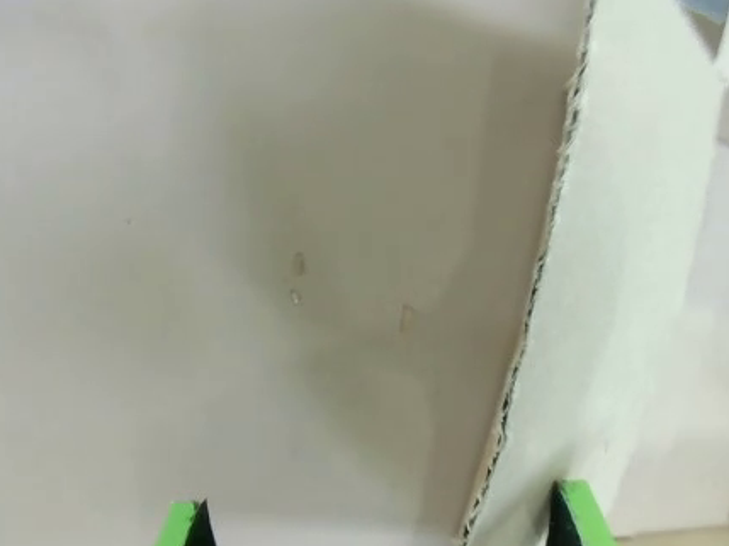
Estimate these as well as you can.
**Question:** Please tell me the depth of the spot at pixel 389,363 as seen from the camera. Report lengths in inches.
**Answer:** roughly 11 in

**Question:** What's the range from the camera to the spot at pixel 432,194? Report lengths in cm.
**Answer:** roughly 27 cm

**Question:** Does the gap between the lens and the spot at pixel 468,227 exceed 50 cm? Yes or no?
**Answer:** no

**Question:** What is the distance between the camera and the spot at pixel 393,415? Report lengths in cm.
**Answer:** roughly 29 cm

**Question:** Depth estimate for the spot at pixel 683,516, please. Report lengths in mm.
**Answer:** roughly 355 mm

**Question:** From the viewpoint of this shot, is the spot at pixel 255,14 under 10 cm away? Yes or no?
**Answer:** no

